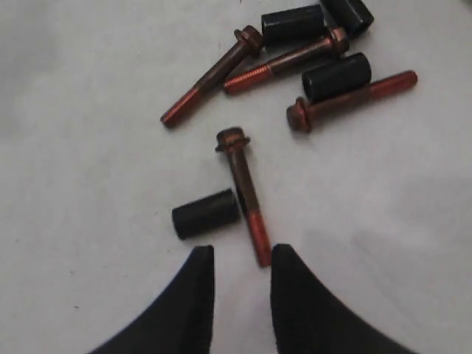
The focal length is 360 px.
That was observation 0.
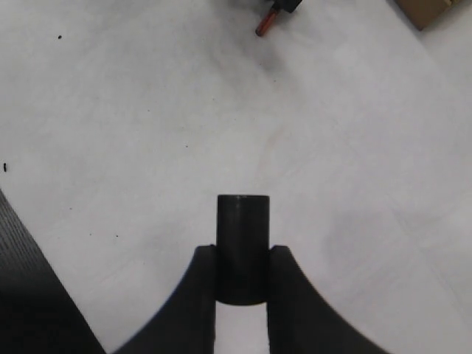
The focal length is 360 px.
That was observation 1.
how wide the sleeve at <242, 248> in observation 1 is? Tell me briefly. Roughly 0.017 m.
